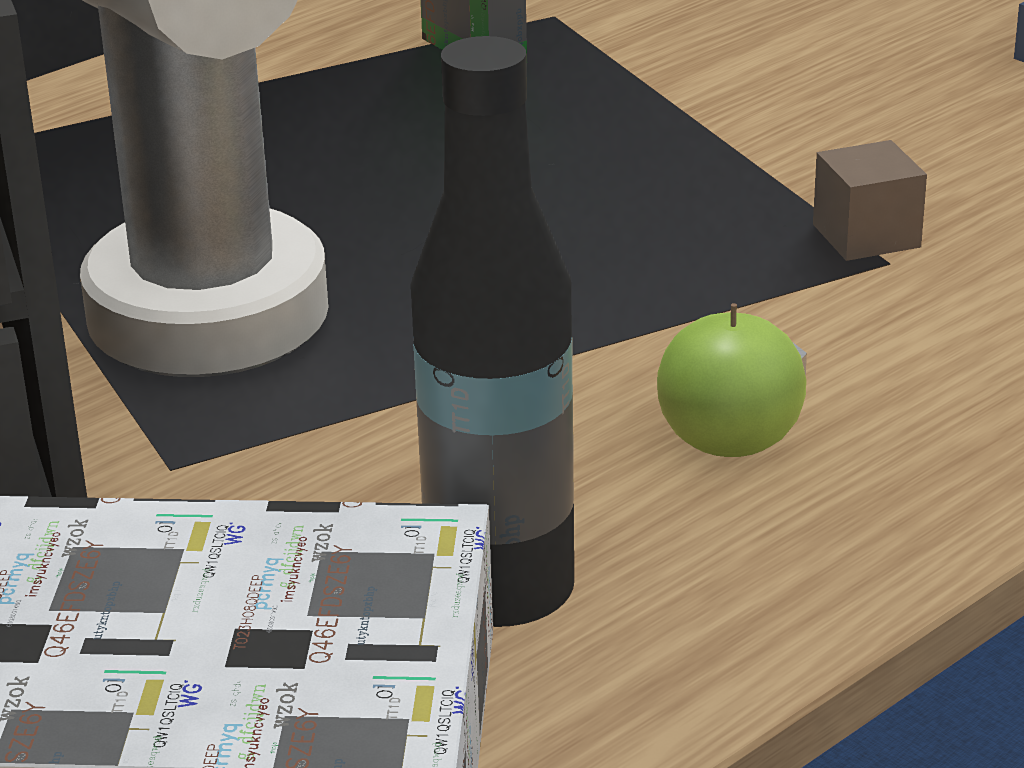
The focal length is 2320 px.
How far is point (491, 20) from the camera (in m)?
1.333
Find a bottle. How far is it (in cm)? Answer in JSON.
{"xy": [497, 338], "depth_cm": 84.2}
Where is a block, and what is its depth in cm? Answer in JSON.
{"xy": [869, 199], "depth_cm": 113.9}
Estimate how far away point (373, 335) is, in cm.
110.3
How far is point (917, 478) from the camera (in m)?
0.992
